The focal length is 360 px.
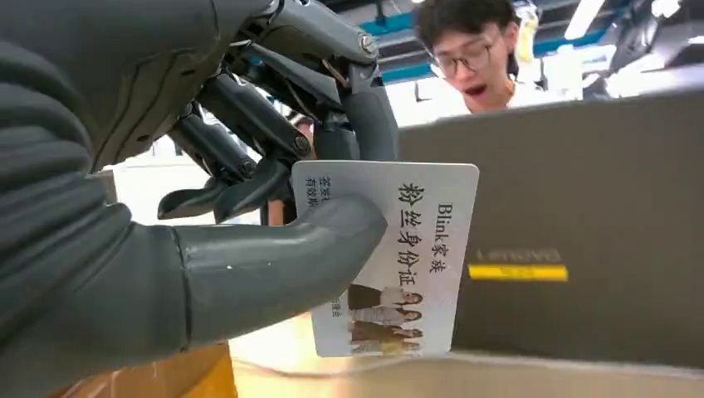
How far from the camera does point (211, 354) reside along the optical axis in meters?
0.24

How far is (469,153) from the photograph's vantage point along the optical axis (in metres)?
0.25
